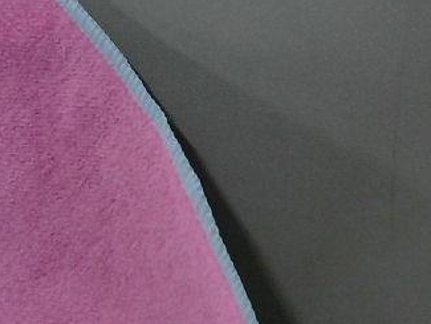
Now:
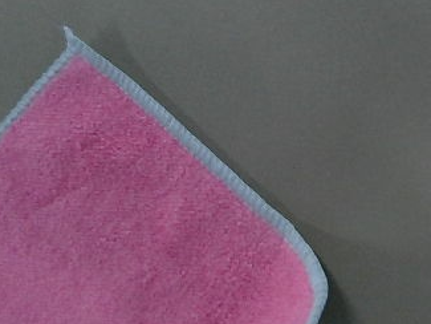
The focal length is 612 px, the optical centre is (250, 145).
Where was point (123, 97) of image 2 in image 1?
out of view
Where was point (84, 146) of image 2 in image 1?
out of view
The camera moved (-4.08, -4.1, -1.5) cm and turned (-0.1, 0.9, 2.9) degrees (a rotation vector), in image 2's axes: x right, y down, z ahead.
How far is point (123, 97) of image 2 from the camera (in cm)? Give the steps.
In image 1: out of view, so can't triangulate
Depth ≈ 25.0 cm
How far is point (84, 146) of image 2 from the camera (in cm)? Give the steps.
In image 1: out of view, so can't triangulate
Depth ≈ 25.5 cm
